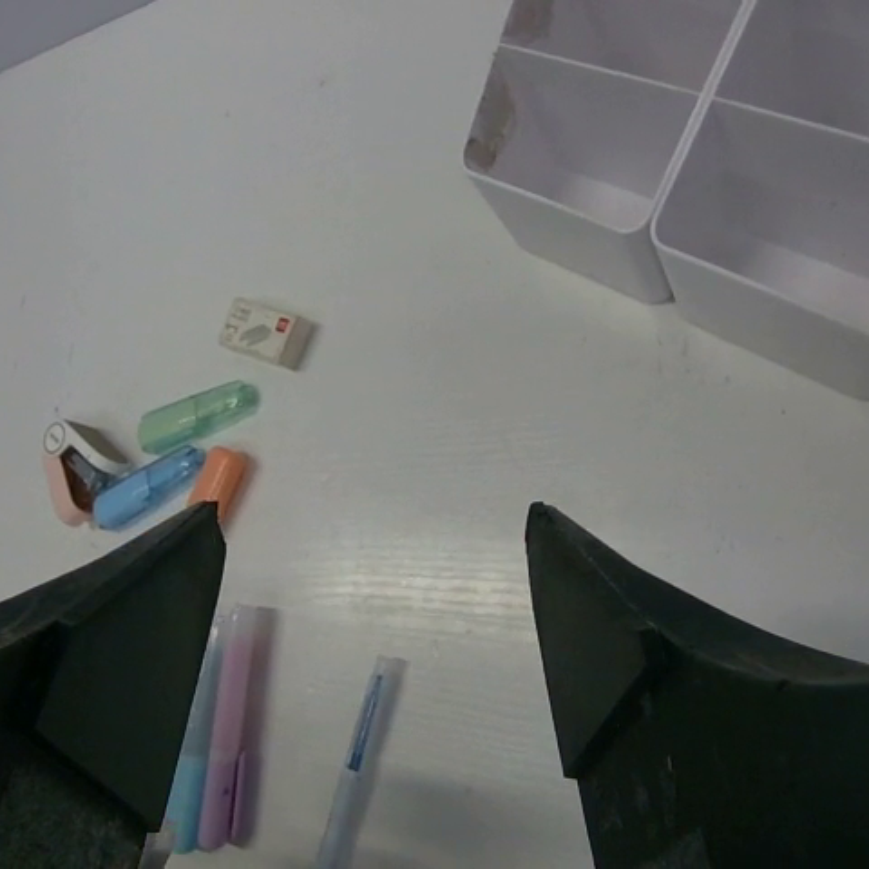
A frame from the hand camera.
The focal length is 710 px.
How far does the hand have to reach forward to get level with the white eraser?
Around 9 in to go.
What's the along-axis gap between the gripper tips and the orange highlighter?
Approximately 6 in.
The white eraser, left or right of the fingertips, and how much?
3 in left, approximately.
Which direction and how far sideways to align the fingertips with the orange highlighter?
From here, 4 in left.
